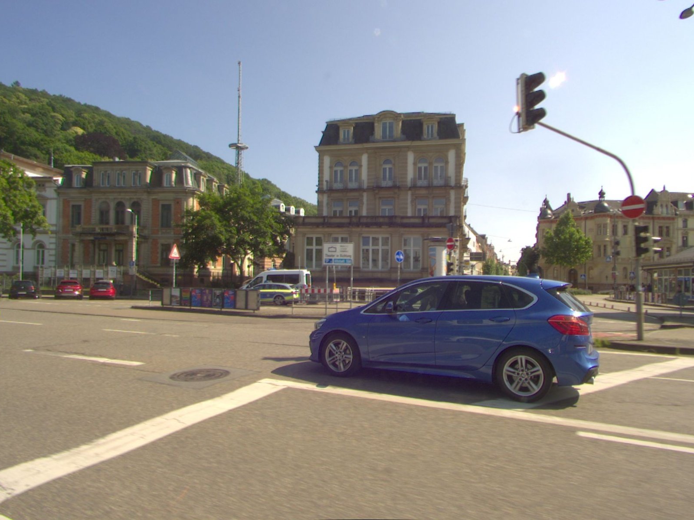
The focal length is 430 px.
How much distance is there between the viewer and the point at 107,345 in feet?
30.8

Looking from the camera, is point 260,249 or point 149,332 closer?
point 149,332

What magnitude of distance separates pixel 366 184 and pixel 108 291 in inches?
1005

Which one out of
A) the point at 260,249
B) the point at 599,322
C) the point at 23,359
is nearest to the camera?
the point at 599,322

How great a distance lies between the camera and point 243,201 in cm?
3994

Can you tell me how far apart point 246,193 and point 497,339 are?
124 feet

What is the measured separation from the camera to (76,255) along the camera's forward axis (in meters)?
48.6

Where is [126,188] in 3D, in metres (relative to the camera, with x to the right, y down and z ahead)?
(-23.62, -7.40, 46.95)

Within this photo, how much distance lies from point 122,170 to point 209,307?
33094 mm

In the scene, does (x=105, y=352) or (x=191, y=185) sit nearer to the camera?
(x=105, y=352)

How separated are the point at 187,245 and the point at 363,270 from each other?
15.6 metres

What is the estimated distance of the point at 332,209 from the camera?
46004 mm

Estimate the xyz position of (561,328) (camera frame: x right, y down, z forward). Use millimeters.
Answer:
(2557, 787, 4954)

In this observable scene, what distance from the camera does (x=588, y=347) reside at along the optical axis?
4797 millimetres

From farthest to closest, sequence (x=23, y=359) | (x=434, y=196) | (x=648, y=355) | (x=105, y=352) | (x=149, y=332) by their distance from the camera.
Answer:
(x=434, y=196) > (x=149, y=332) > (x=648, y=355) > (x=105, y=352) > (x=23, y=359)

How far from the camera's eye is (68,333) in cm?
1133

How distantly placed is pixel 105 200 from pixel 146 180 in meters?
5.26

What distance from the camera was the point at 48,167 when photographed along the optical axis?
54.5 metres

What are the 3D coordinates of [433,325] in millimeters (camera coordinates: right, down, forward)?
(1186, 852, 5706)

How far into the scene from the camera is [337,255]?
752 inches

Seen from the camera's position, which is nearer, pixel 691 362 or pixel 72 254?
pixel 691 362

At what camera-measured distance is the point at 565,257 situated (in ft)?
227

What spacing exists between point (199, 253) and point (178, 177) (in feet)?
44.7
